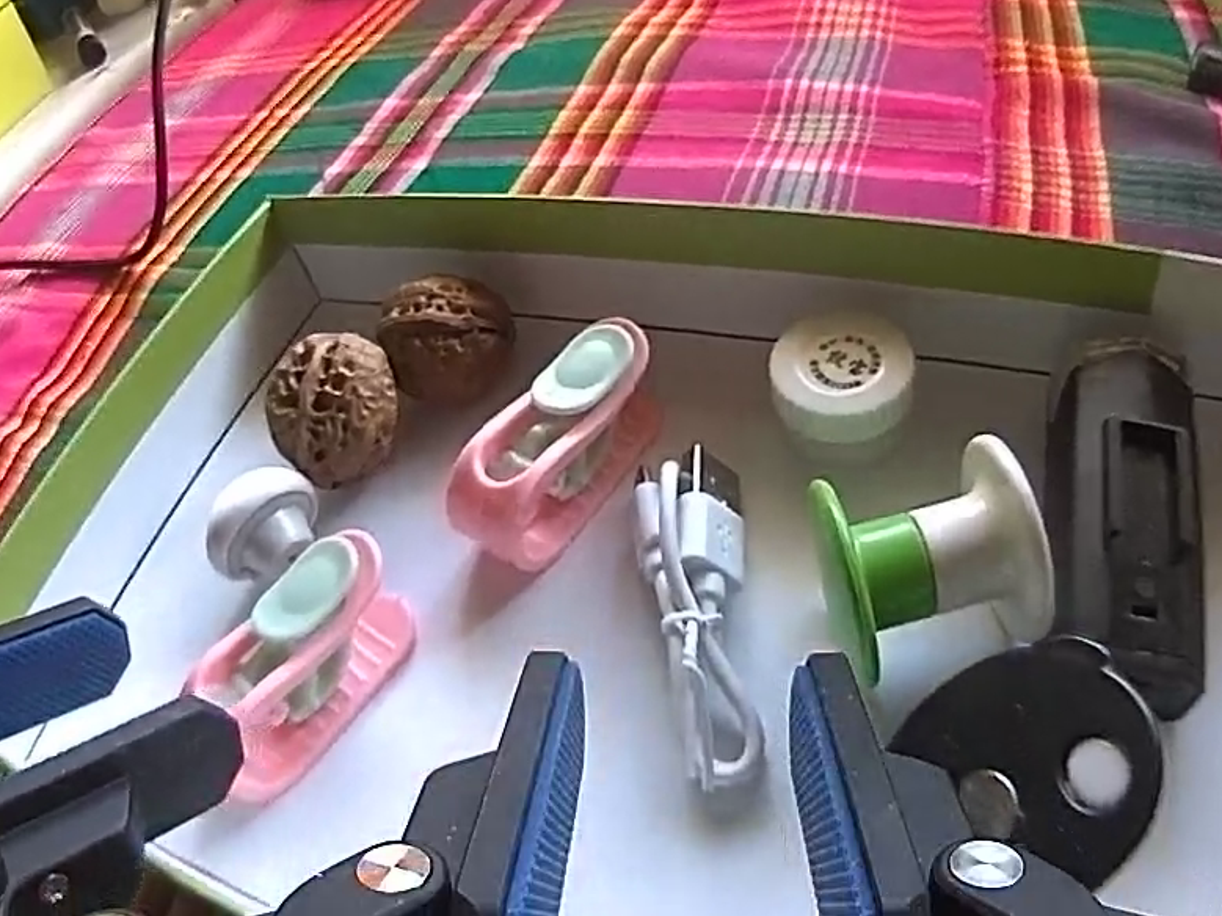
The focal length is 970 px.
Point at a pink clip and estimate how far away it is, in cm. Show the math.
Location: (540, 468)
Edges: (477, 541), (647, 342)
Span in pixels = sqrt((647 - 477)^2 + (541 - 342)^2) = 262 px
True span ≈ 4.8 cm
Depth = focal length * true span / span in pixels = 970 * 4.8 / 262 = 17.8 cm
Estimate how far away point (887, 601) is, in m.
0.139
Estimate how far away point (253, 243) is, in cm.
21.4
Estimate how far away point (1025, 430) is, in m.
0.177
